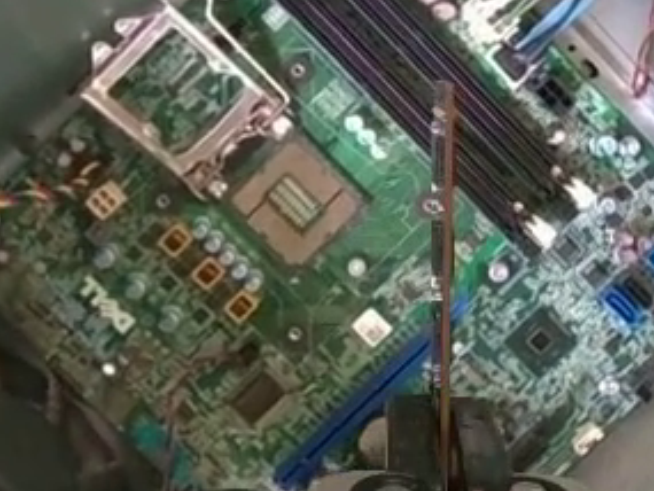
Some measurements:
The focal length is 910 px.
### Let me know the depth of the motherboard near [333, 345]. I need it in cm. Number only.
36.7

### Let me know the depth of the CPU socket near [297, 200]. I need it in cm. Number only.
36.0

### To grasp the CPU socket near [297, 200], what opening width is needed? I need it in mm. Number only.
39

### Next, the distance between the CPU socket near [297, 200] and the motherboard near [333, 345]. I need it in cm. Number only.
6.1

